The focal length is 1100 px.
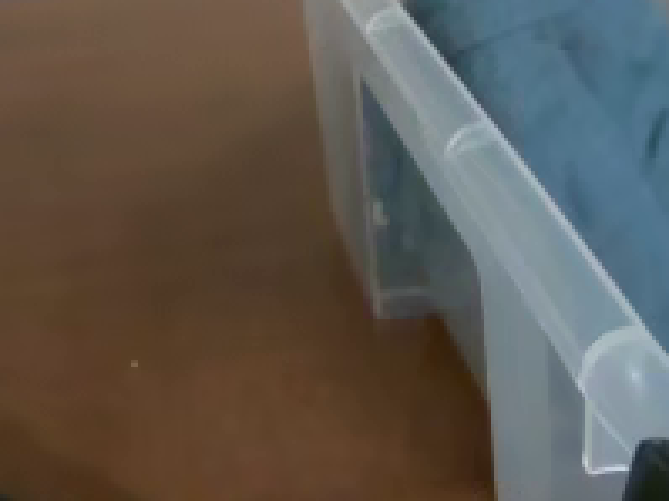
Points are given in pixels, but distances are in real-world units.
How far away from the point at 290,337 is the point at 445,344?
48mm

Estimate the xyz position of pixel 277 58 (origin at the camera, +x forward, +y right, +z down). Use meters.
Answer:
(0.518, -0.028, -0.091)

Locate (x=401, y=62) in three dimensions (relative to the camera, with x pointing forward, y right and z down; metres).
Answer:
(0.231, 0.013, -0.039)

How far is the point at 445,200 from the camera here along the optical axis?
0.669 ft

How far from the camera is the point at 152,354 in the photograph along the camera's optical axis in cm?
35.8

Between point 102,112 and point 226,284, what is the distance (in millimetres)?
137

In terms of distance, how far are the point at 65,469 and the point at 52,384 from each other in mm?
36

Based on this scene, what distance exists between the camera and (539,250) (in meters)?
0.182

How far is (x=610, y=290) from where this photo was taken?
17.1 cm

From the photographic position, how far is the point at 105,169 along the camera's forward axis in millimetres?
444

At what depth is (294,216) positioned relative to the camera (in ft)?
1.366

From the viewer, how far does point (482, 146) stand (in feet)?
0.667

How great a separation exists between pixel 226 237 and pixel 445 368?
98mm

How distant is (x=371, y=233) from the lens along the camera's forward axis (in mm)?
356

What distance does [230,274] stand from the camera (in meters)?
0.390

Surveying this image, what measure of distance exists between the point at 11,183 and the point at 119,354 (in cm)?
11.9

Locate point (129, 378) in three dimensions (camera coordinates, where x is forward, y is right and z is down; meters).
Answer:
(0.350, -0.066, 0.041)

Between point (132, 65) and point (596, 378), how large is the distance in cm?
39.3
